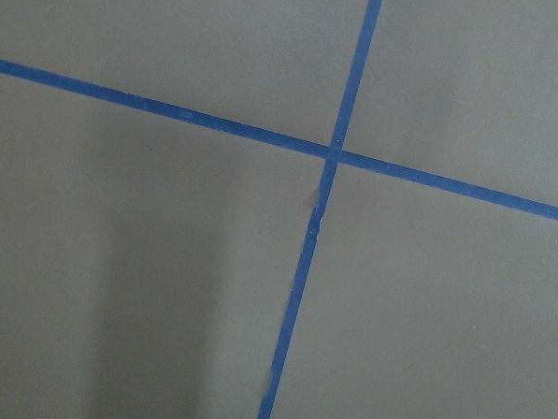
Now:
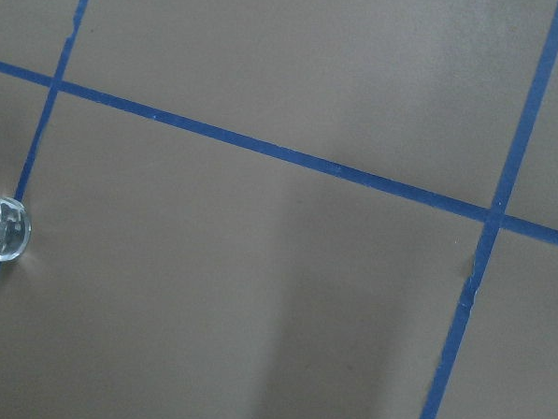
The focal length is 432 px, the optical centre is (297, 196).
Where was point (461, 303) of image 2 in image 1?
[309, 231]
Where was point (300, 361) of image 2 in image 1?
[166, 302]
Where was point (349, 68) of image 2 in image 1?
[193, 11]
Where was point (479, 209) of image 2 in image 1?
[320, 146]
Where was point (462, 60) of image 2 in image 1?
[300, 6]
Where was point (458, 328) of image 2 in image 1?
[307, 253]
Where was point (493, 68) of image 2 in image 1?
[328, 15]
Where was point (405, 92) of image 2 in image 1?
[250, 36]
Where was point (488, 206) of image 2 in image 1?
[328, 143]
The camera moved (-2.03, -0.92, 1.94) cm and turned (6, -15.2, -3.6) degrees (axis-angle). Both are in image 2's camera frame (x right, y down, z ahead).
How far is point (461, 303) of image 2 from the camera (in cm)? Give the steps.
Same point in image 1: (309, 231)
Lens distortion: small
With the camera's turn undone = (309, 231) rotated by (-6, 15.2, 3.6) degrees = (425, 284)
Shift in x = 425 − 461 = -36 px
Pixels from centre = 425 − 297 = 128 px
Depth = (focal length × move right − pixels from centre × move ahead) / shift = (432 × (-2.03) − 128 × 1.94) / (-36) = (-876.96 − 248.32) / (-36) = -1125.28 / (-36) = 31.3 cm
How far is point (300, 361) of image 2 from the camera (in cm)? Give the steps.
Same point in image 1: (166, 302)
Lens distortion: small
With the camera's turn undone = (166, 302) rotated by (-6, 15.2, 3.6) degrees = (275, 341)
Shift in x = 275 − 300 = -25 px
Pixels from centre = 275 − 297 = -22 px
Depth = (focal length × move right − pixels from centre × move ahead) / shift = (432 × (-2.03) − (-22) × 1.94) / (-25) = (-876.96 − (-42.68)) / (-25) = -834.28 / (-25) = 33.4 cm
